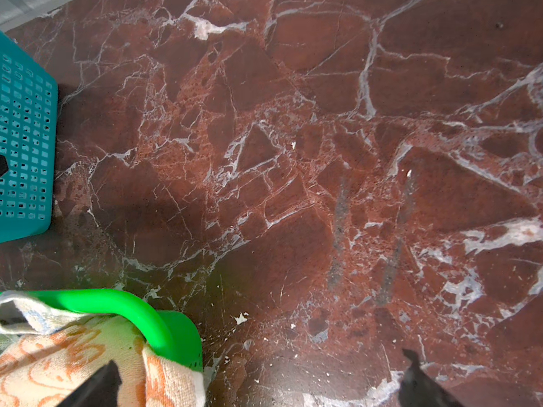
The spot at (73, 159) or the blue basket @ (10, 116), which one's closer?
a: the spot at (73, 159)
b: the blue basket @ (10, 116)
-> b
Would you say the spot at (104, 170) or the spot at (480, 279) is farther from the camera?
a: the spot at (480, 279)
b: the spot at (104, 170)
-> b
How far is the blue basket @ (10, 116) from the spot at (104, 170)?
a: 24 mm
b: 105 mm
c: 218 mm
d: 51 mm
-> b
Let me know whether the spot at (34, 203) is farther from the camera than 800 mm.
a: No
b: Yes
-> a
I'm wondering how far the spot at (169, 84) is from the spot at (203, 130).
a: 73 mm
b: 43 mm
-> a
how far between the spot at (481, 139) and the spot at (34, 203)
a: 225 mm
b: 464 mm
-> b
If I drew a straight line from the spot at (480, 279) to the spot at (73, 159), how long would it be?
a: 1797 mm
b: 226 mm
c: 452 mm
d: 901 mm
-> c
